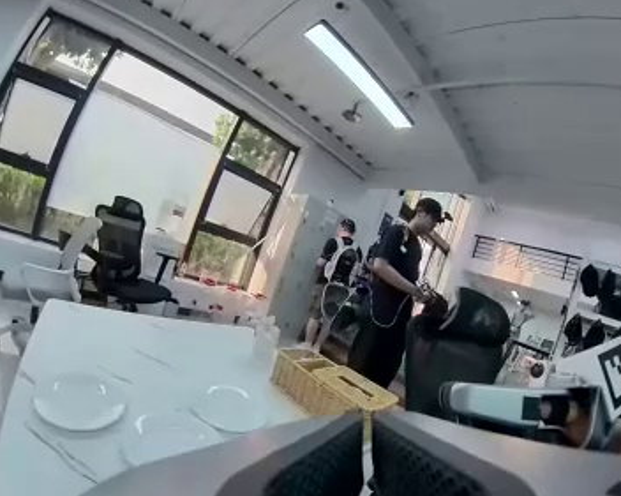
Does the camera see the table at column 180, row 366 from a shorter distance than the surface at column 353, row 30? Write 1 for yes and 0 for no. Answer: 1
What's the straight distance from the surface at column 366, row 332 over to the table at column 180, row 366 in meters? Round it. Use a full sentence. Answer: The distance of the surface at column 366, row 332 from the table at column 180, row 366 is about 1.4 m.
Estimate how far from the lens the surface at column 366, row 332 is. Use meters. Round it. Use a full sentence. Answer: The distance between the lens and the surface at column 366, row 332 is 1.8 m.
